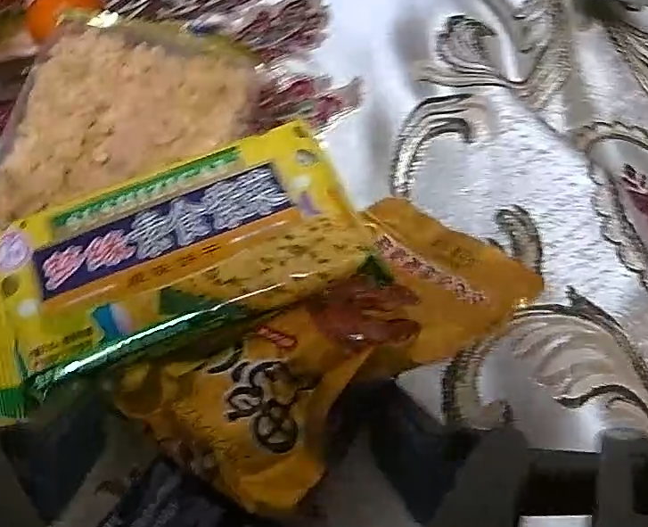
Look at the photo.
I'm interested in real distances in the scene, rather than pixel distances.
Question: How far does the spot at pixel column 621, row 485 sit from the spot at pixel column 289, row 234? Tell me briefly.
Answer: Best guess: 113 mm.

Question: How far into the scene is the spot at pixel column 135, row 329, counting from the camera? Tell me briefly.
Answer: About 159 mm.

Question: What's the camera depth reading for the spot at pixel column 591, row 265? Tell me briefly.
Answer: I'd estimate 184 mm.

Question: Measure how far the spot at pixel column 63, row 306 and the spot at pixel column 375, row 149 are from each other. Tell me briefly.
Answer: Roughly 106 mm.

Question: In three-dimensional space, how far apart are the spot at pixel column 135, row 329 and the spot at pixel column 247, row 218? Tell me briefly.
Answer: roughly 41 mm

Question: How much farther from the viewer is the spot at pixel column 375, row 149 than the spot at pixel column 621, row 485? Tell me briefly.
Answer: About 132 mm further away.

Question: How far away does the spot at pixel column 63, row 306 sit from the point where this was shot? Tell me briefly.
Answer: Close to 162 mm.

